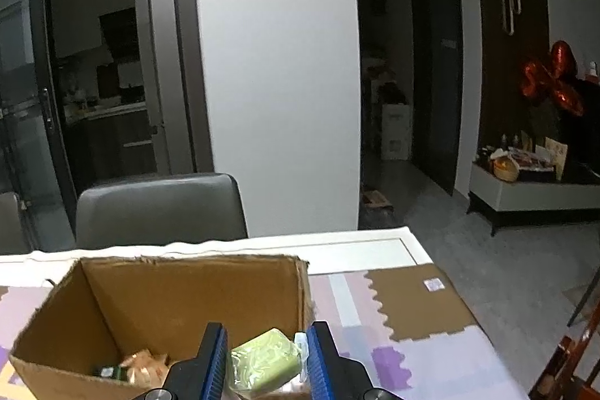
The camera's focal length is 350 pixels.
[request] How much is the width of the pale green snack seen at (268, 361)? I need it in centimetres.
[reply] 2.6cm
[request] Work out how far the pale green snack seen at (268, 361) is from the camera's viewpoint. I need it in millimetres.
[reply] 117mm
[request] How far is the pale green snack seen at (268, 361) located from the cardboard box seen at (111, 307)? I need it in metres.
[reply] 0.297m
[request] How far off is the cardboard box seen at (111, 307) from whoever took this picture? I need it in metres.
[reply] 0.357m
